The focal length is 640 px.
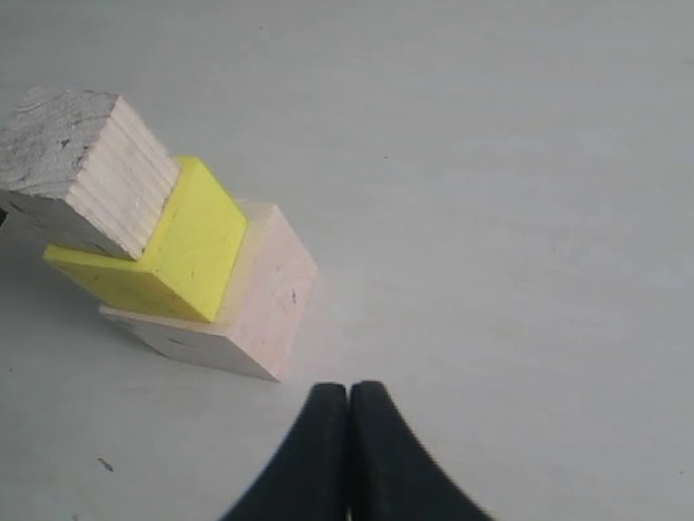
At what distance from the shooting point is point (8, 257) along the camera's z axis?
1.630 feet

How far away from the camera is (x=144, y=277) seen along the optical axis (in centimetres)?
27.9

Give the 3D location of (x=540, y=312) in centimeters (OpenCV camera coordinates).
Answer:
(11.1, 2.9, 36.6)

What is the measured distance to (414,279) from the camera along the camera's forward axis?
39.7 cm

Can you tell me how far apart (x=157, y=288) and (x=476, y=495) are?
192 millimetres

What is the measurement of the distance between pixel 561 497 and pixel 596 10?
33.2cm

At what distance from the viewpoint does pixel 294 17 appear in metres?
0.538

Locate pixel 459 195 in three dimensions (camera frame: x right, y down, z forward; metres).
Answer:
(0.073, -0.042, 0.416)

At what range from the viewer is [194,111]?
1.698 feet

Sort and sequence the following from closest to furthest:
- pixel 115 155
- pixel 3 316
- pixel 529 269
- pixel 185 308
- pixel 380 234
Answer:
pixel 115 155, pixel 185 308, pixel 529 269, pixel 380 234, pixel 3 316

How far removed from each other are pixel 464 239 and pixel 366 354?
0.095 meters

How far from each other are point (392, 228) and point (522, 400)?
13.6 centimetres

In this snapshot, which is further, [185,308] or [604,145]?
[604,145]

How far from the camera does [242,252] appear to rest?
336mm

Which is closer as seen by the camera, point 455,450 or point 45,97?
point 45,97

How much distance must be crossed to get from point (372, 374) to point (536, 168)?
0.168 metres

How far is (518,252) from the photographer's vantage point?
1.269 ft

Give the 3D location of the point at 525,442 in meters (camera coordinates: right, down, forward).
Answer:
(0.093, 0.095, 0.337)

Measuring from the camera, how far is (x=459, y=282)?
0.388 meters

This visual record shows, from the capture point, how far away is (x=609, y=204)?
38.6 cm

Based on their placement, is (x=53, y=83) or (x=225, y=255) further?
(x=53, y=83)

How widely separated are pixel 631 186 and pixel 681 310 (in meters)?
0.083

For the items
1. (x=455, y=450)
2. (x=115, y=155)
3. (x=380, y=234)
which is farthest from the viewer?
(x=380, y=234)
